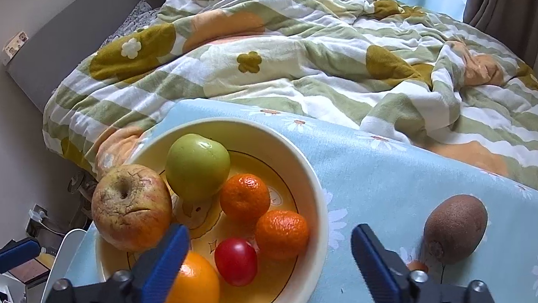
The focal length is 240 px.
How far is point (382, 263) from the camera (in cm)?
7.4
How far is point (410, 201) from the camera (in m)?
0.175
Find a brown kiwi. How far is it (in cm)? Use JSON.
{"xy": [454, 229], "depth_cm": 12.5}
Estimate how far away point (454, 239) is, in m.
0.123
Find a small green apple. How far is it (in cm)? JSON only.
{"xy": [197, 163], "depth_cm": 17.2}
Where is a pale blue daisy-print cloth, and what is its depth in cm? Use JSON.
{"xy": [385, 184], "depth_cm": 18.9}
